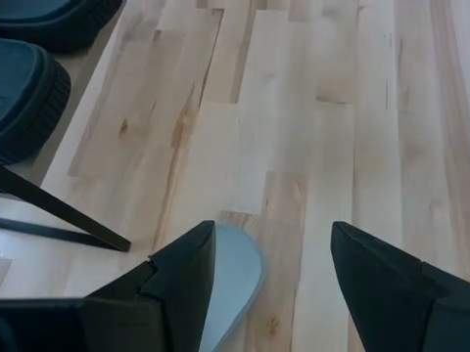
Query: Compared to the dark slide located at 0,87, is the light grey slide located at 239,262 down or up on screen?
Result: down
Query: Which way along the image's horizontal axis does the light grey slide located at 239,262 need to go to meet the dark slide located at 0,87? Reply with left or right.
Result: left
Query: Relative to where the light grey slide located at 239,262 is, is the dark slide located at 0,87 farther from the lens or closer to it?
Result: closer
